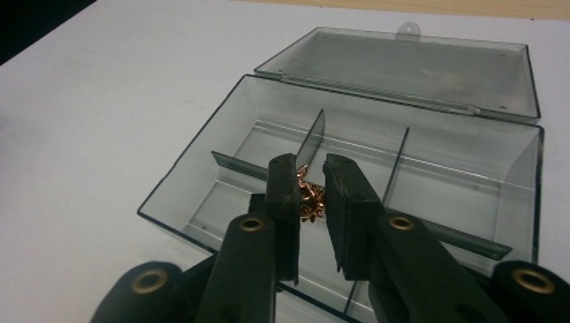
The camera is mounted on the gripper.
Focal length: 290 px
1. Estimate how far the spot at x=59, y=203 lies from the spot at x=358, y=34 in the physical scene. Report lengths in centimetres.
About 31 centimetres.
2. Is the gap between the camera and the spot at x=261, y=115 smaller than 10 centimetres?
No.
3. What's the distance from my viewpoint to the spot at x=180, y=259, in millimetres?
About 190 millimetres.
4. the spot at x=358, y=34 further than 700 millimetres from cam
No.
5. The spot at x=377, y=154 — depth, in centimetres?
About 20 centimetres.
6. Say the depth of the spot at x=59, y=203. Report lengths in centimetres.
About 24 centimetres.
